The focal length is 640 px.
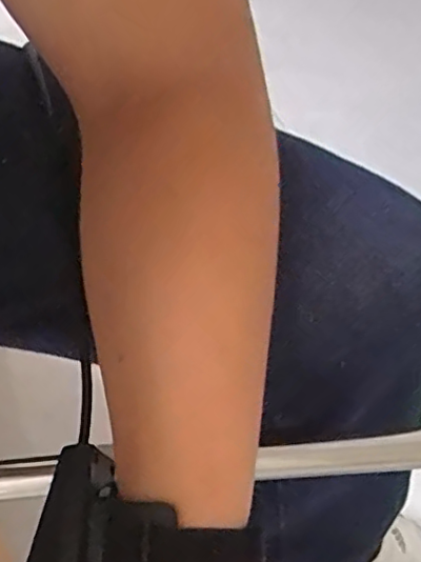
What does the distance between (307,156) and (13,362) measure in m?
0.612

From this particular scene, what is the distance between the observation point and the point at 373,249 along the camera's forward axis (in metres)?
0.340

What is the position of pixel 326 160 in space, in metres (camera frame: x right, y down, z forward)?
(0.054, -0.054, 0.335)

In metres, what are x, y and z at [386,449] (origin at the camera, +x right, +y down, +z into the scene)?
(0.087, 0.084, 0.316)

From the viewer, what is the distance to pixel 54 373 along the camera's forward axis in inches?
32.71

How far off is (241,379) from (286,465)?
92 mm

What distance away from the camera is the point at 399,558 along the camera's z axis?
2.021 feet

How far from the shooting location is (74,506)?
25.2cm

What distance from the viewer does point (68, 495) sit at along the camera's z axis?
0.255m

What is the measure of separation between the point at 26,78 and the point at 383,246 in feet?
0.703

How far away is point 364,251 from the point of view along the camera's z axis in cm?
34.2

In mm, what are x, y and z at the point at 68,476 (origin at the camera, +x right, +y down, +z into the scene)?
(-61, 83, 259)

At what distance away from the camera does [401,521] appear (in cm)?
67.0

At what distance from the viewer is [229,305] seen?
0.236 metres

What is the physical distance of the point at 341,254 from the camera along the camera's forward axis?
349 mm
